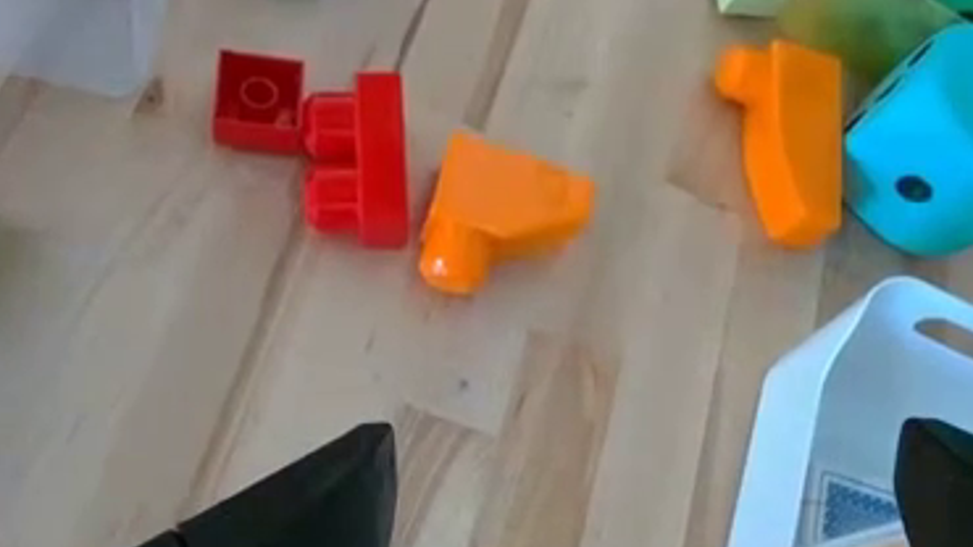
(1) Suppose the left side of the image were blacked out. Would the part of the yellow tray at x=858, y=11 be hidden?
Solution: No.
(2) Where would the yellow tray at x=858, y=11 land, top or bottom, once the image is given a quarter-turn counterclockwise?
Solution: Top.
